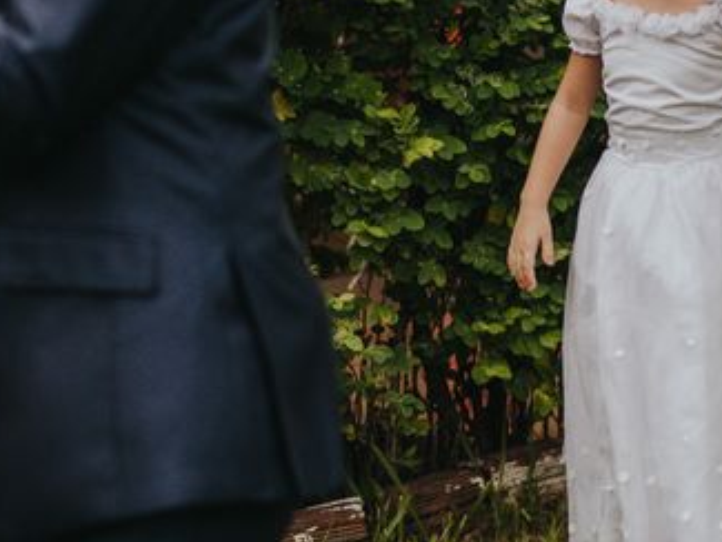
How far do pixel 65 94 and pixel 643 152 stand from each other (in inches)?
121

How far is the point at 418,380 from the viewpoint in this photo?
5.58 meters

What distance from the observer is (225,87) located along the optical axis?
6.49 ft

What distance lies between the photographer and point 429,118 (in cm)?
523

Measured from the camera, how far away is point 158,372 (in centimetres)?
194

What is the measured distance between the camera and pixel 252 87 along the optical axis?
2003 mm

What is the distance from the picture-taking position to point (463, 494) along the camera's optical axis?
5.38 m

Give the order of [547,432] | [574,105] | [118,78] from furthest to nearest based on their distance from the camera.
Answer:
[547,432] → [574,105] → [118,78]

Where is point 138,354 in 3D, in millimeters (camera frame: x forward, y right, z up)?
(1935, -202, -76)

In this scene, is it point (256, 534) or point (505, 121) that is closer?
point (256, 534)

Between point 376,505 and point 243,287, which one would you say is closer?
point 243,287

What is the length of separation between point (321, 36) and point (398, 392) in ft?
2.97

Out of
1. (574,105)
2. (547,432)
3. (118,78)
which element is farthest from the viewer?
(547,432)

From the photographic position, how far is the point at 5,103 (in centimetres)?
182

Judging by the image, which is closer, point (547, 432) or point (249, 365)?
point (249, 365)

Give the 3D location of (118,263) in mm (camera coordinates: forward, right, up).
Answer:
(1927, -220, 7)

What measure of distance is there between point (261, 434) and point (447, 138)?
3170 millimetres

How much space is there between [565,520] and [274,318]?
3.44 metres

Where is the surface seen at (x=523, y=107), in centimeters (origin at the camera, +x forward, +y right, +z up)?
(523, 40, 40)

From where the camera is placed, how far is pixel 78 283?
76.0 inches

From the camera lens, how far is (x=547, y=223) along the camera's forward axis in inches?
185

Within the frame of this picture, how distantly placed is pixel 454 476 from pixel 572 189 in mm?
782

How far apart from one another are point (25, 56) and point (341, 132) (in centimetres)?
317
